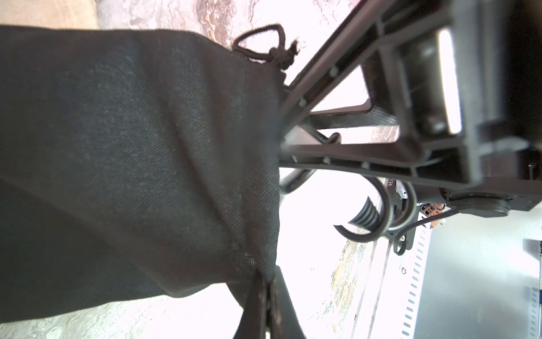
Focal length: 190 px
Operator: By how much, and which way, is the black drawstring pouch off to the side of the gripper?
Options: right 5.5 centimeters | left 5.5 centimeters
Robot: left 5.5 centimeters
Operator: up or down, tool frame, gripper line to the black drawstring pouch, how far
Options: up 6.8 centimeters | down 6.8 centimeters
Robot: up 6.8 centimeters
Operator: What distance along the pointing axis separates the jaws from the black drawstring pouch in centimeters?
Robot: 1.8 centimeters
